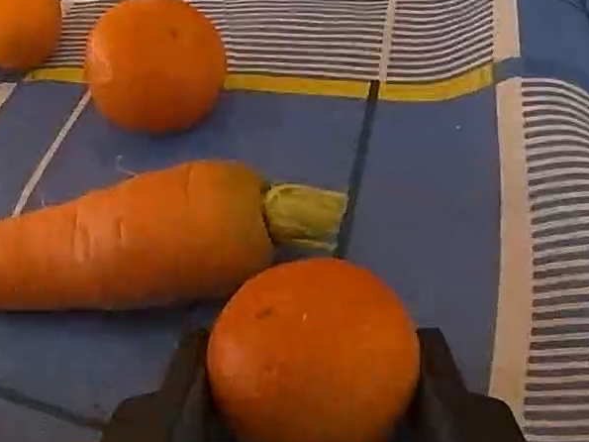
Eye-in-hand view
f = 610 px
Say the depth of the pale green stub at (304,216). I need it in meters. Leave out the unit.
0.129
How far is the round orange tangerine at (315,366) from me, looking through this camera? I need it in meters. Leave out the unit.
0.093
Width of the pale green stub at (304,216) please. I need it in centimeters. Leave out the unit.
1.7
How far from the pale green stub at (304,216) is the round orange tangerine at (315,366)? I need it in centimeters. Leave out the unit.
4.2
